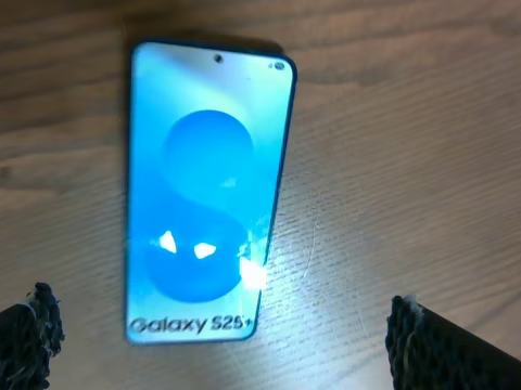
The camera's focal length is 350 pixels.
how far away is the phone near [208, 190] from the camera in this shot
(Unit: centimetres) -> 17
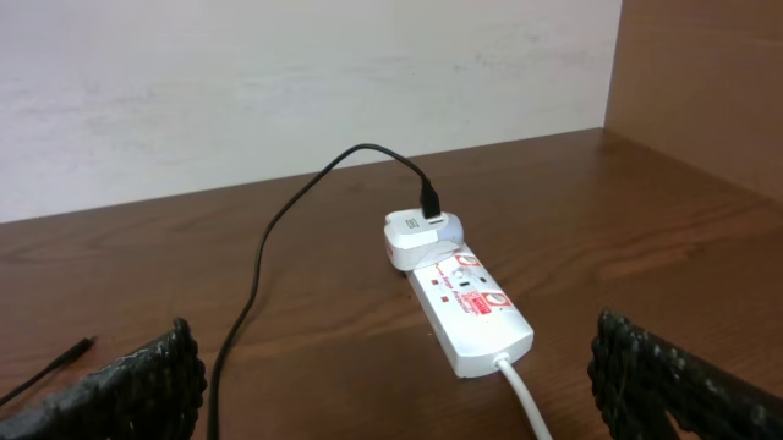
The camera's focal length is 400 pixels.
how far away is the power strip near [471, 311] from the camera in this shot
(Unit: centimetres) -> 30
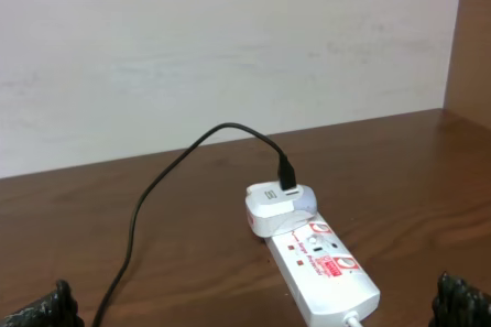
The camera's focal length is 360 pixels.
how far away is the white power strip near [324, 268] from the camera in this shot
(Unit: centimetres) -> 31
